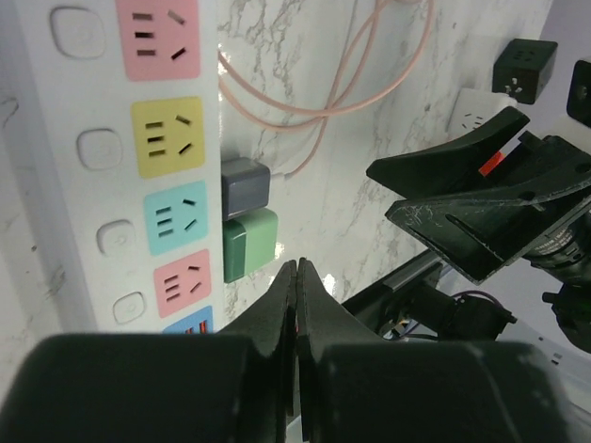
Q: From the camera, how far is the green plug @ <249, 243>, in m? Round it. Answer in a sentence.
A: That's 0.24 m.
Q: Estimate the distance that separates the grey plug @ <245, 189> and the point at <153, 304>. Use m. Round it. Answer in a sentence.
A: My estimate is 0.08 m.
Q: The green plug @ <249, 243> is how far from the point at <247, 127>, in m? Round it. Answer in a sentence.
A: It comes to 0.07 m.
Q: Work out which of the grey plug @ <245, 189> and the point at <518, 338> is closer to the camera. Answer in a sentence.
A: The grey plug @ <245, 189> is nearer the lens.
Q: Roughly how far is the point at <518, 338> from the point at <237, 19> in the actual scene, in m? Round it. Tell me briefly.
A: Around 0.53 m.
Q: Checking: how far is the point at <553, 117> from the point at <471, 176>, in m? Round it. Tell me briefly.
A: Best guess: 0.53 m.
